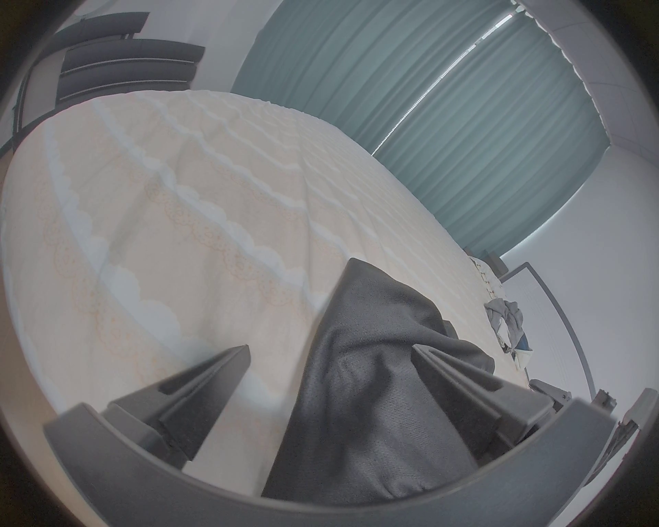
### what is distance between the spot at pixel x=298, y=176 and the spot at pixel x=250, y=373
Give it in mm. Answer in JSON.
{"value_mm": 226}

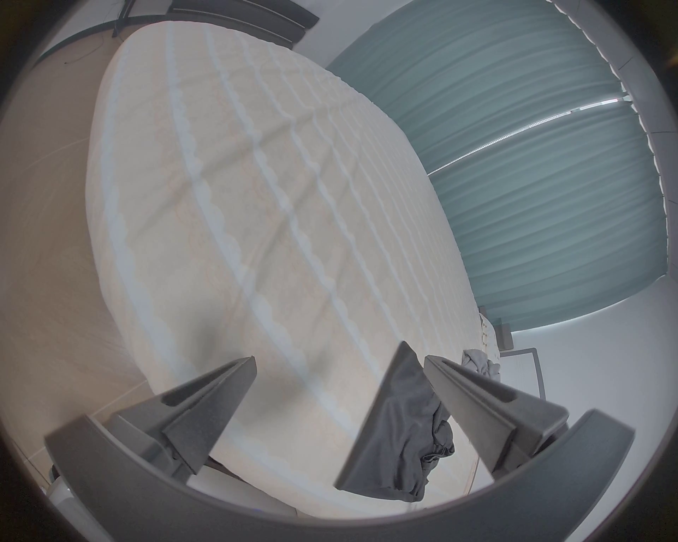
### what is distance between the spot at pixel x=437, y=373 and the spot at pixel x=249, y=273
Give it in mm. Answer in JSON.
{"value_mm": 146}

